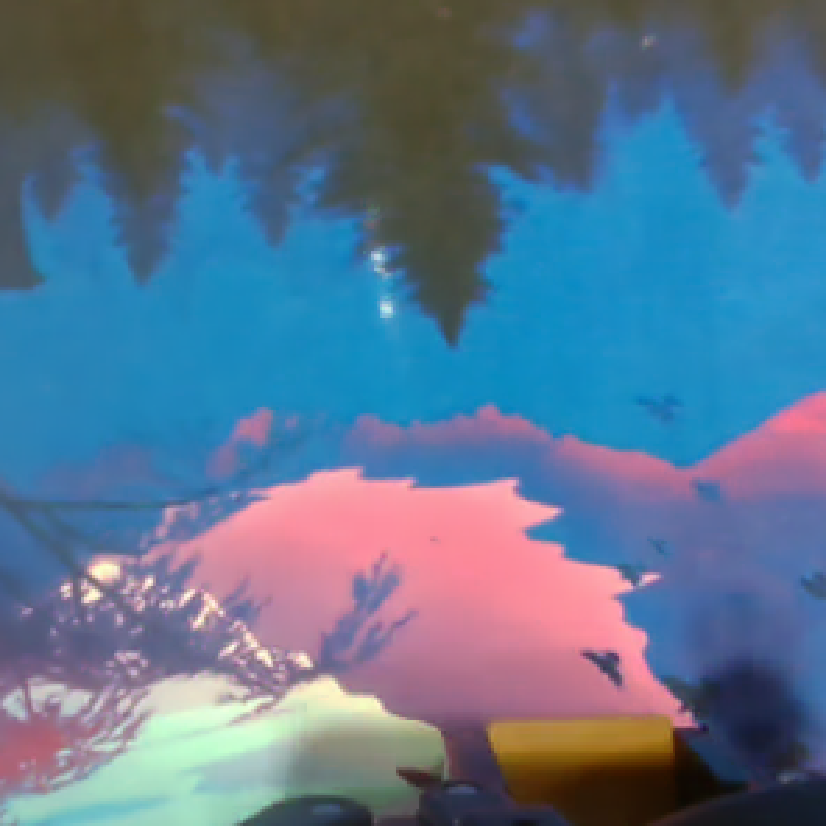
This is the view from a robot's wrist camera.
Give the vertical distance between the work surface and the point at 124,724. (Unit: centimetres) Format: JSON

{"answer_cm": 0}

